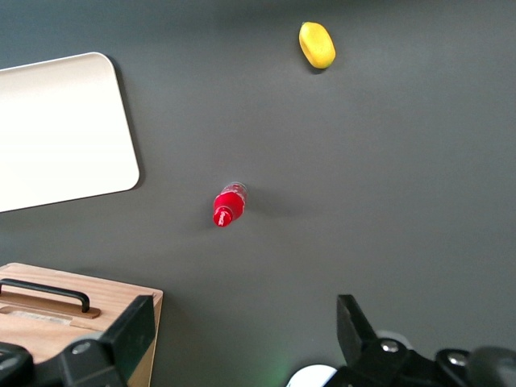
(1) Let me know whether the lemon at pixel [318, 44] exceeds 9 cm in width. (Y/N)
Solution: N
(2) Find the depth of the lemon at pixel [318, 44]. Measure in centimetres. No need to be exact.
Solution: ~54 cm
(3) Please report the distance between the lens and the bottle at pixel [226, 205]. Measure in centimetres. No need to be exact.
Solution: ~49 cm
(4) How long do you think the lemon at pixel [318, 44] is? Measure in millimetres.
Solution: ~87 mm
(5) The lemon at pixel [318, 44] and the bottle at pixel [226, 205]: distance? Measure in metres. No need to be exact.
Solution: ~0.32 m
